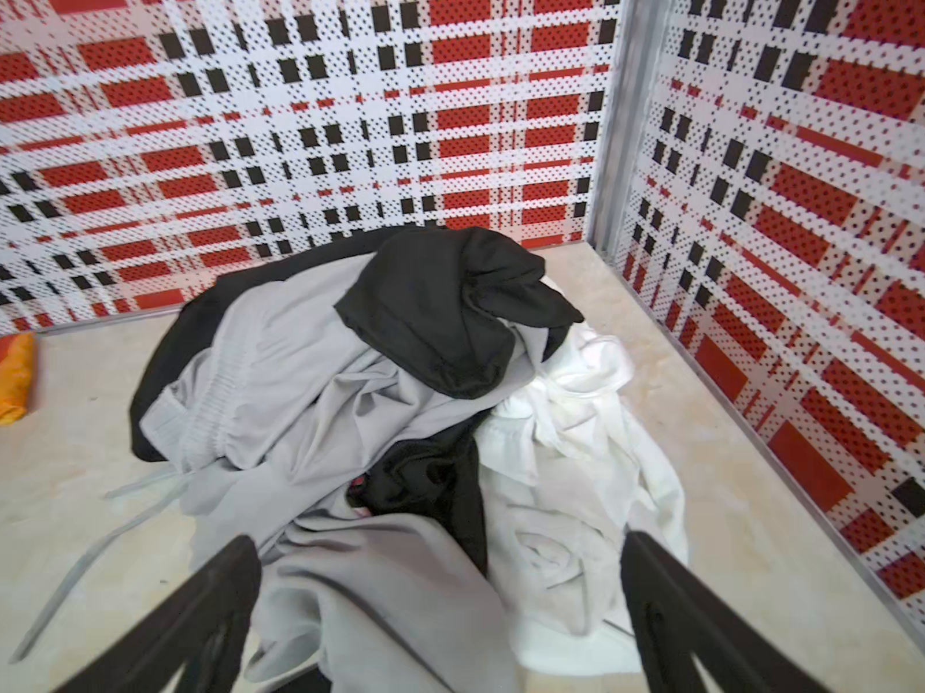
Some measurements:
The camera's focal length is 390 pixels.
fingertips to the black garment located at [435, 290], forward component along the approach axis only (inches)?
That'd be 7.6 inches.
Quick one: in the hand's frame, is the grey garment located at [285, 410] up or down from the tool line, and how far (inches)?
You'd move 2.8 inches down.
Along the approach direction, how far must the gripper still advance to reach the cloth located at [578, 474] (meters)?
About 0.142 meters, forward only.
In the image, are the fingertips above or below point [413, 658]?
In the image, the fingertips are above point [413, 658].
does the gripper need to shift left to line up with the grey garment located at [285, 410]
Yes
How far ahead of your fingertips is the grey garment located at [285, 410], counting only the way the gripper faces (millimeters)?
About 155 millimeters.
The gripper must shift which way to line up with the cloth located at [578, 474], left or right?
Pretty sure it's right.
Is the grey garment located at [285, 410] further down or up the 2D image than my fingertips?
In the 2D image, the grey garment located at [285, 410] appears further up.
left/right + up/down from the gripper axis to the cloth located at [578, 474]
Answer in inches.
Move the gripper 3.8 inches right and 4.6 inches down.
